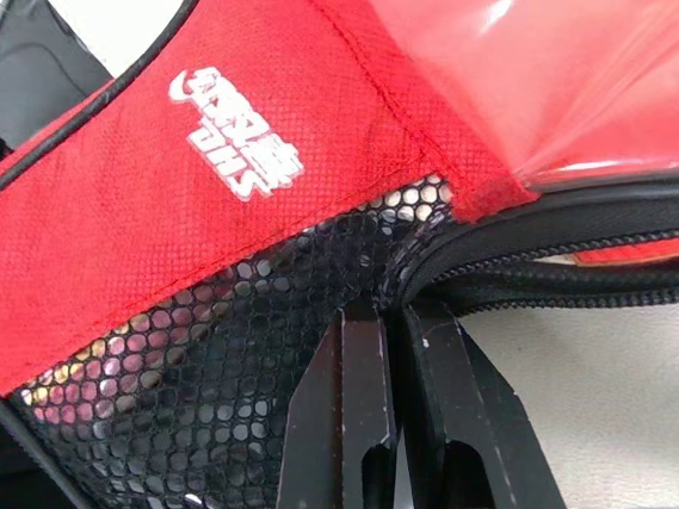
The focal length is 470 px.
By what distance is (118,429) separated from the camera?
0.099 metres

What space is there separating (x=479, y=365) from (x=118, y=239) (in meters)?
0.086

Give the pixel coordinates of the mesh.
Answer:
[228,370]

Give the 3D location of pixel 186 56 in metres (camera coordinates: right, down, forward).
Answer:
(-0.040, -0.052, 0.122)

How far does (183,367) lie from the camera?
100 millimetres

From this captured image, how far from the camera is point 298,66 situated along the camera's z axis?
0.112 metres

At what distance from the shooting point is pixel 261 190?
10.5cm

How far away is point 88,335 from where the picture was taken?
10.4 centimetres

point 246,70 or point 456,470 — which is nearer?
point 456,470

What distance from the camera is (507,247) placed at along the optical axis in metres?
0.084

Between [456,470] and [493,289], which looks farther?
[493,289]

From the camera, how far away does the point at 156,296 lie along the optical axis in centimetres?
10.1

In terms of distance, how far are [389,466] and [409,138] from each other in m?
0.061

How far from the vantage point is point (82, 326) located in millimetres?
105

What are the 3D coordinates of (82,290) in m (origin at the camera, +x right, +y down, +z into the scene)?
(-0.061, 0.008, 0.109)

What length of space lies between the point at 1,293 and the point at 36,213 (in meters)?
0.022
